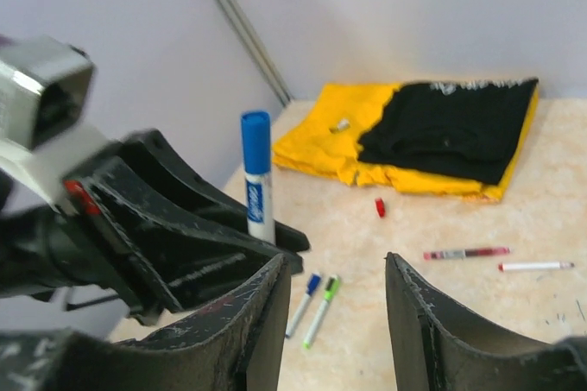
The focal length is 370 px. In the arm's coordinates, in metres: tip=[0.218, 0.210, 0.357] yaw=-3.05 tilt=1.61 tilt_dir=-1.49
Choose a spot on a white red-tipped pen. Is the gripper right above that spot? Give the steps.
White red-tipped pen: at (535, 266)
Where the gripper would land: below the picture
Gap right in the picture ≈ 0.125 m
Gap up in the picture ≈ 0.179 m
Picture right, in the arm's axes = (cos(yaw), sin(yaw)) = (cos(-3.05), sin(-3.05)) = (-0.996, -0.091)
Picture up, in the arm's axes = (-sin(yaw), cos(yaw)) = (0.091, -0.996)
Move = gap right * picture right + gap up * picture up = 0.125 * (-0.996, -0.091) + 0.179 * (0.091, -0.996) = (-0.108, -0.190) m
New position = tip + move = (0.218, 0.210) + (-0.108, -0.190) = (0.110, 0.020) m
Distance to move = sqrt((-0.108)^2 + (-0.190)^2) = 0.219 m
Lined up (within 0.02 m)? 0.219 >= 0.02, so no
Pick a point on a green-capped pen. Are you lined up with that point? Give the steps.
Green-capped pen: at (321, 310)
Where the gripper would land: below the picture
Gap right in the picture ≈ -0.173 m
Gap up in the picture ≈ 0.180 m
Picture right, in the arm's axes = (cos(yaw), sin(yaw)) = (cos(-3.05), sin(-3.05)) = (-0.996, -0.091)
Picture up, in the arm's axes = (-sin(yaw), cos(yaw)) = (0.091, -0.996)
Move = gap right * picture right + gap up * picture up = -0.173 * (-0.996, -0.091) + 0.180 * (0.091, -0.996) = (0.189, -0.164) m
New position = tip + move = (0.218, 0.210) + (0.189, -0.164) = (0.407, 0.046) m
Distance to move = sqrt(0.189^2 + (-0.164)^2) = 0.250 m
Lined up (within 0.02 m)? 0.250 >= 0.02, so no
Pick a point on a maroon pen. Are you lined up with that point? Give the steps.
Maroon pen: at (465, 254)
Where the gripper would land: below the picture
Gap right in the picture ≈ 0.045 m
Gap up in the picture ≈ 0.220 m
Picture right, in the arm's axes = (cos(yaw), sin(yaw)) = (cos(-3.05), sin(-3.05)) = (-0.996, -0.091)
Picture up, in the arm's axes = (-sin(yaw), cos(yaw)) = (0.091, -0.996)
Move = gap right * picture right + gap up * picture up = 0.045 * (-0.996, -0.091) + 0.220 * (0.091, -0.996) = (-0.025, -0.223) m
New position = tip + move = (0.218, 0.210) + (-0.025, -0.223) = (0.193, -0.013) m
Distance to move = sqrt((-0.025)^2 + (-0.223)^2) = 0.224 m
Lined up (within 0.02 m)? 0.224 >= 0.02, so no
